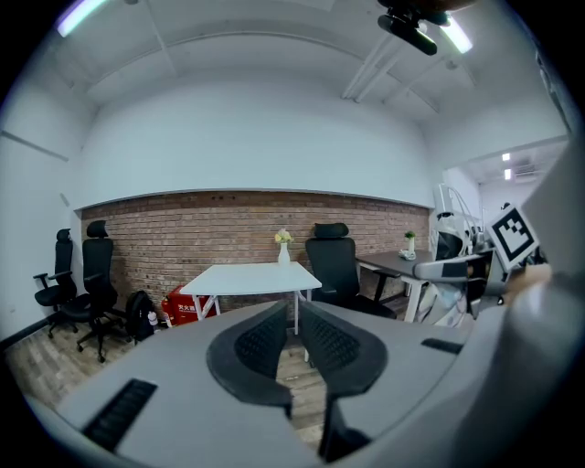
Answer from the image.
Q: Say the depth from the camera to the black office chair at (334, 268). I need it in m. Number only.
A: 1.235
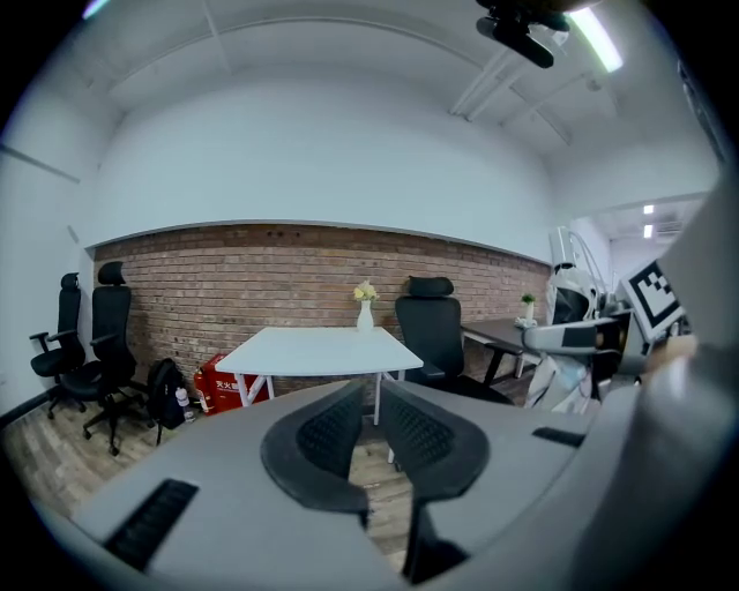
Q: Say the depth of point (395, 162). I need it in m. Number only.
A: 1.077
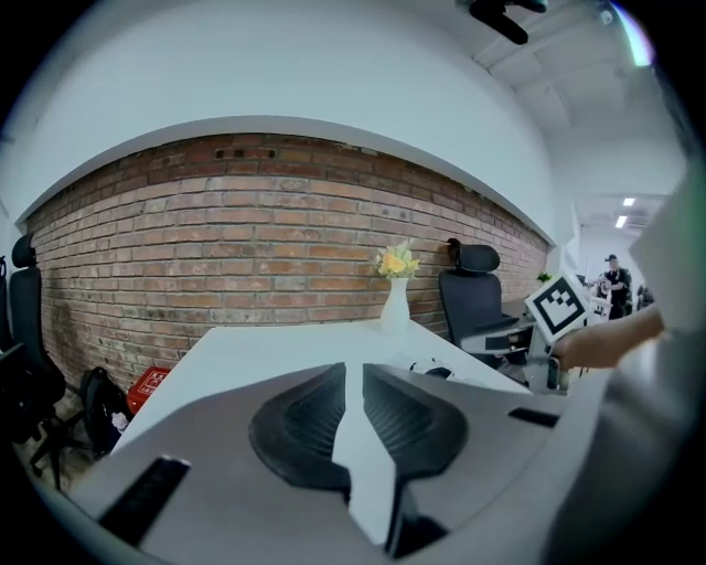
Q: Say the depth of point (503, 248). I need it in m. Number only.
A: 0.992
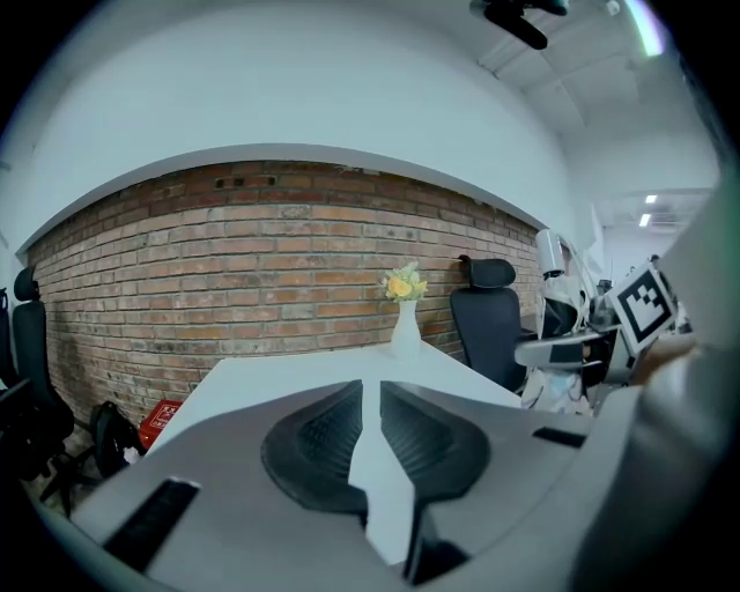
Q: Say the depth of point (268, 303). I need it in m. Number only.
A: 0.567
